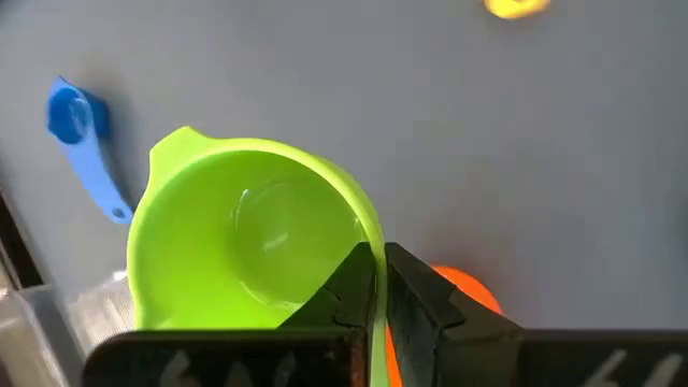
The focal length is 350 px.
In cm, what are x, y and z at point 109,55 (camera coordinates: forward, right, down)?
(28.6, -19.7, -11.8)

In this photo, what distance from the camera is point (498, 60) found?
20.1 cm

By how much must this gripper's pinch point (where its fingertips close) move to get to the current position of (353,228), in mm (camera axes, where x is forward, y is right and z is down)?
(22, -8, -8)

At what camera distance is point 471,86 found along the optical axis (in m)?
0.207

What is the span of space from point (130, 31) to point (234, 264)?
0.810 feet

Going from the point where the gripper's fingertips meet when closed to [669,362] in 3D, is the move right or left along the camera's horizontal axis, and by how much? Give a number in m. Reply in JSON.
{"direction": "right", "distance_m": 0.023}

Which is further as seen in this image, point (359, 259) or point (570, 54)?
point (570, 54)

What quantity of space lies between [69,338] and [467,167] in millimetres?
409

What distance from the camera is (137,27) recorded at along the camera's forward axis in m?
0.273

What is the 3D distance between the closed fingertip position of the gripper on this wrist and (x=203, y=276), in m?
0.066

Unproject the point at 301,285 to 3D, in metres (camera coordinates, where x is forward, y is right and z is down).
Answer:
(0.138, -0.018, 0.035)

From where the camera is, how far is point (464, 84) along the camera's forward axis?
0.208m

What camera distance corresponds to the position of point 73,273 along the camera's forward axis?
1.097 ft

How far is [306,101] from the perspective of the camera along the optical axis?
0.238 metres

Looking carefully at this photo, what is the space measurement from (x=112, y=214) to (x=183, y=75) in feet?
0.457

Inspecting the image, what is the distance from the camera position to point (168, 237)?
116 millimetres

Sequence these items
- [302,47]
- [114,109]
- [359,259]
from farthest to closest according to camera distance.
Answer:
1. [114,109]
2. [302,47]
3. [359,259]

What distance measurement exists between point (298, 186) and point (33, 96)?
342 mm

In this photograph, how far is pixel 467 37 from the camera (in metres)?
0.204

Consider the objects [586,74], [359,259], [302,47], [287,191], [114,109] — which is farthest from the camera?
[114,109]

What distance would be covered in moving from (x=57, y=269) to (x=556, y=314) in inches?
17.15

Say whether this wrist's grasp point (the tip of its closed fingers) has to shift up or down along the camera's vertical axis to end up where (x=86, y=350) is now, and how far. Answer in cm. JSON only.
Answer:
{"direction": "down", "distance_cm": 13.4}

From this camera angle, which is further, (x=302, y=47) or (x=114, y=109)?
(x=114, y=109)

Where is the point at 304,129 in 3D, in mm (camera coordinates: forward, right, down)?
(241, -29, -47)

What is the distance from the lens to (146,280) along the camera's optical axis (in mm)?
111

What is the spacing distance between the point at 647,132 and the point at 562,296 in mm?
104
